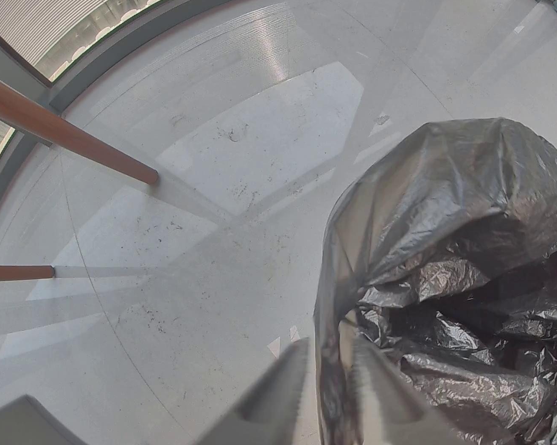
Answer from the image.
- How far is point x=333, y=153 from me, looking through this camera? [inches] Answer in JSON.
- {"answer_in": 13.7}
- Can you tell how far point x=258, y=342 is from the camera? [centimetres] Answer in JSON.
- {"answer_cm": 31.7}
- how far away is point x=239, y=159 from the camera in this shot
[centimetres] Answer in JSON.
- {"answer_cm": 36.2}
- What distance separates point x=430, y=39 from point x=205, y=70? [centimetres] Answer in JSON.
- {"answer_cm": 54.3}
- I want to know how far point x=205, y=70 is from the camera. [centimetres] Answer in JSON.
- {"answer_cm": 39.8}
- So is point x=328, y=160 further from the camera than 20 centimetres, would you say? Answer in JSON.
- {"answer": true}
